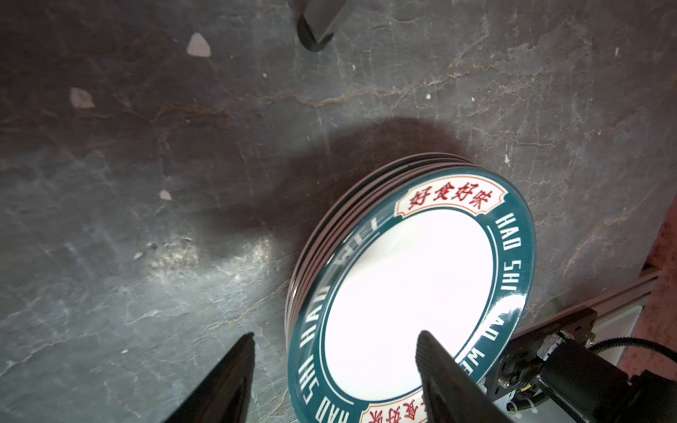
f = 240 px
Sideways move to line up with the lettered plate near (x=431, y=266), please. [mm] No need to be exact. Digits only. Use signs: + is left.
-65

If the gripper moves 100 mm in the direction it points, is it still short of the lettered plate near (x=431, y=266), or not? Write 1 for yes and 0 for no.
0

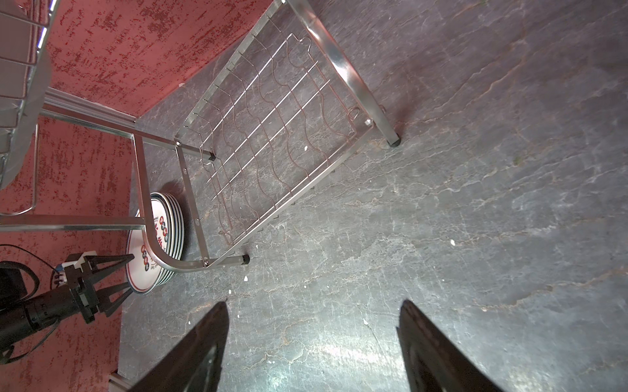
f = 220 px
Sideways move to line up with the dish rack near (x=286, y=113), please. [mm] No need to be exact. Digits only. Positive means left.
45

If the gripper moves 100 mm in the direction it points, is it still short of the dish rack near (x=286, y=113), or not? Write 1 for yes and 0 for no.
1

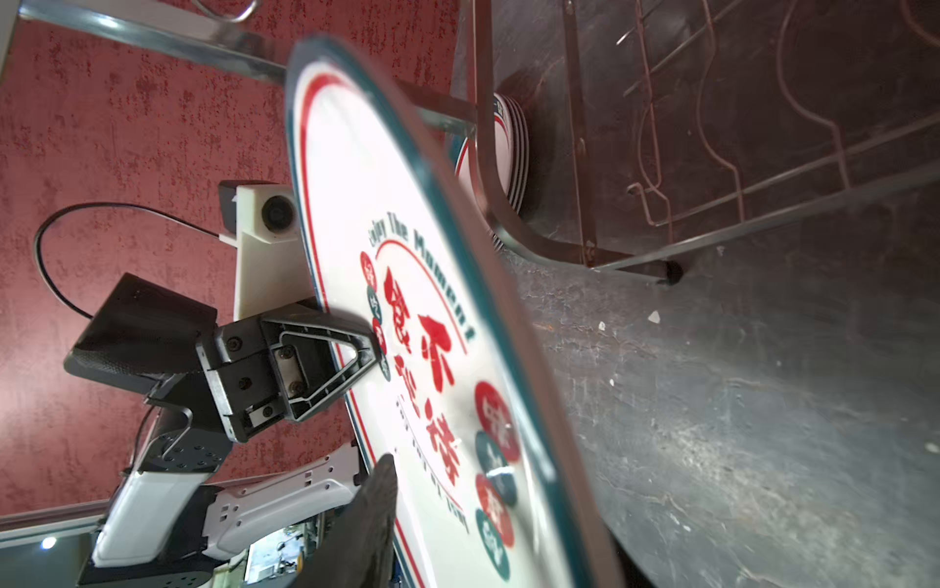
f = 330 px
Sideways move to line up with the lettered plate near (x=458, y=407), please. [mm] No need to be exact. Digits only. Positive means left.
2

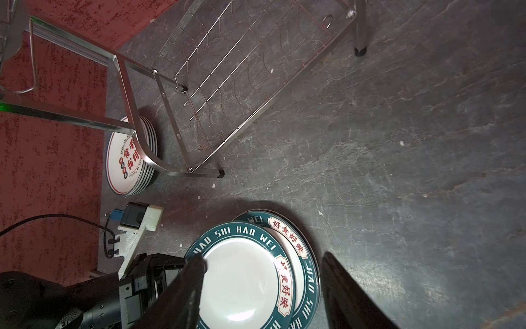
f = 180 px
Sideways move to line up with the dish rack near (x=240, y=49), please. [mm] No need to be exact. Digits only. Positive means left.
44

